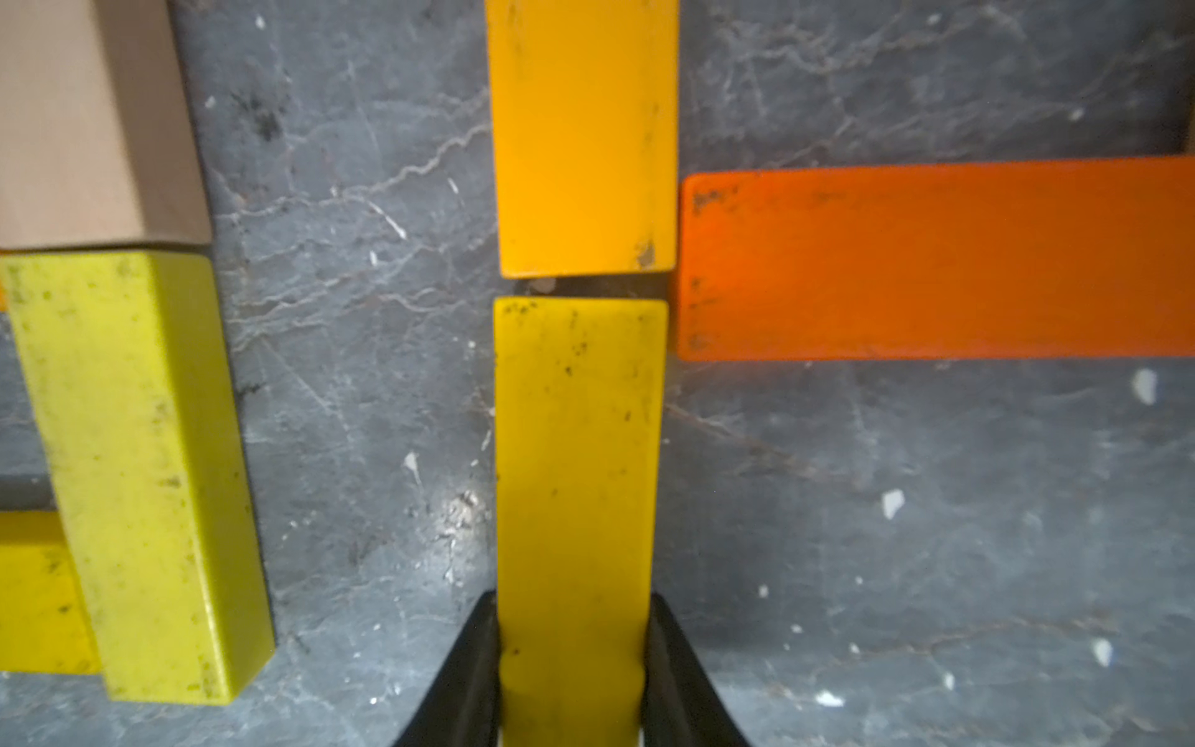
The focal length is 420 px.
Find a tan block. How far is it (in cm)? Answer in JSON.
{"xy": [101, 180], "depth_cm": 7.1}
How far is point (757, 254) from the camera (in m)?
0.070
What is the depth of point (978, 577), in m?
0.092
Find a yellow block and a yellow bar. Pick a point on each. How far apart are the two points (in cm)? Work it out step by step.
Yellow block: at (566, 587), depth ~ 7.8 cm
Yellow bar: at (582, 58), depth ~ 6.3 cm
Difference in the image plane ~ 8.1 cm
Depth difference = 7.8 - 6.3 = 1.5 cm
Total distance = sqrt(difference in the image plane**2 + depth difference**2) = sqrt(8.1**2 + 1.5**2) = 8.2 cm
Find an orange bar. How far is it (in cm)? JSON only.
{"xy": [977, 260], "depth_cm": 6.8}
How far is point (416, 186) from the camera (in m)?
0.082
